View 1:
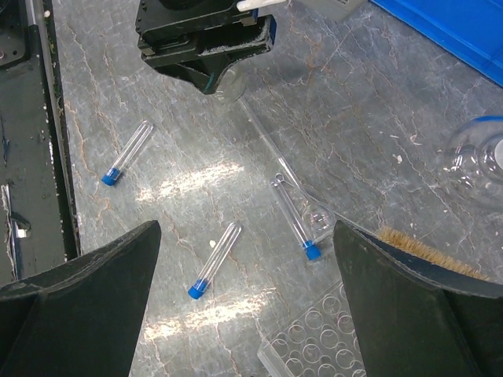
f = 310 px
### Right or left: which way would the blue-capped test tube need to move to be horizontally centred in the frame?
right

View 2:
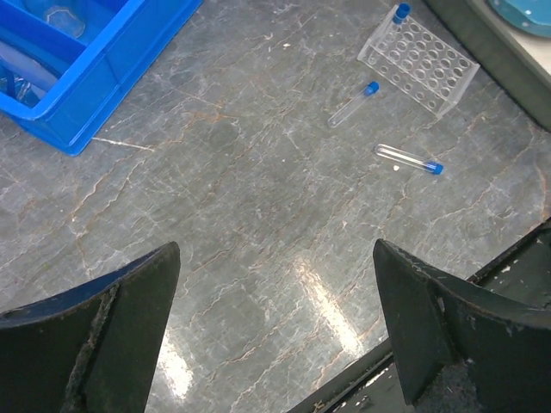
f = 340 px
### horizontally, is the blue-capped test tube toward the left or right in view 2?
right

